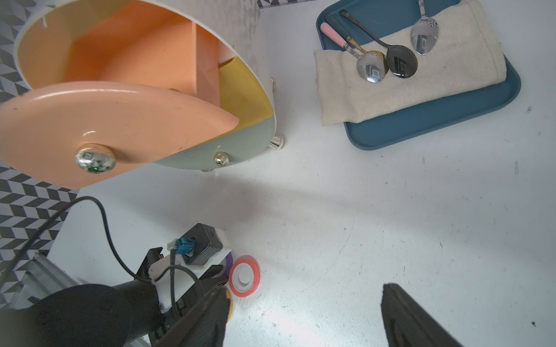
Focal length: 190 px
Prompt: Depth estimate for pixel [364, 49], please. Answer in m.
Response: 0.333m

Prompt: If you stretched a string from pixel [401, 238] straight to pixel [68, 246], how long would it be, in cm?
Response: 70.9cm

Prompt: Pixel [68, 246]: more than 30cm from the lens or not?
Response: Yep

